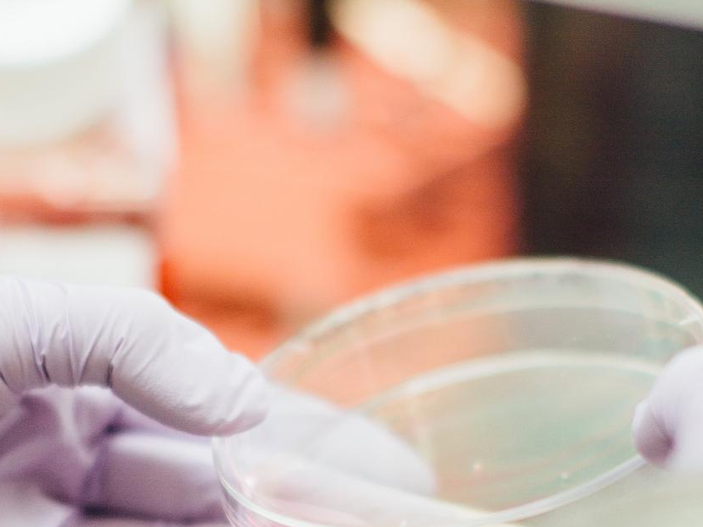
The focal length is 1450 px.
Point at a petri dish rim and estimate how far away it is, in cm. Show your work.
Pixel: (435, 285)
Edge pixels: (224, 484), (683, 290)
Span in pixels = sqrt((683 - 224)^2 + (484 - 290)^2) = 498 px
Actual span ≈ 9.2 cm
Depth = focal length * actual span / span in pixels = 1450 * 9.2 / 498 = 26.8 cm
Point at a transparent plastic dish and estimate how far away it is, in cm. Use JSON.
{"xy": [449, 430], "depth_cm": 28.3}
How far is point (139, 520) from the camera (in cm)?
25.9
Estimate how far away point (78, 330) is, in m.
0.228
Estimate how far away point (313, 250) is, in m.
0.362
